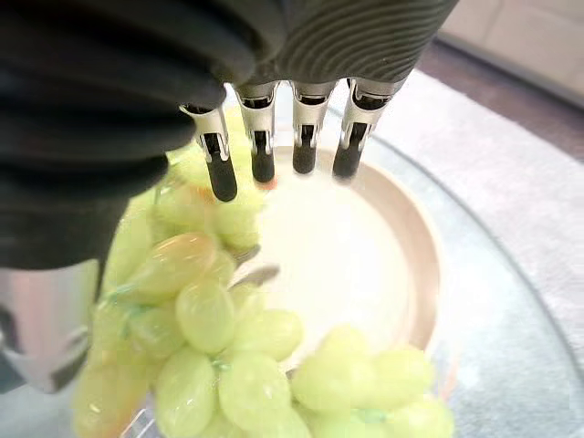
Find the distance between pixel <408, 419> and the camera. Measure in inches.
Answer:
3.5 in.
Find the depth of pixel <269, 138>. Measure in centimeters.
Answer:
13.5 cm.
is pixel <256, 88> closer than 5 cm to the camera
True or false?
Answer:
False.
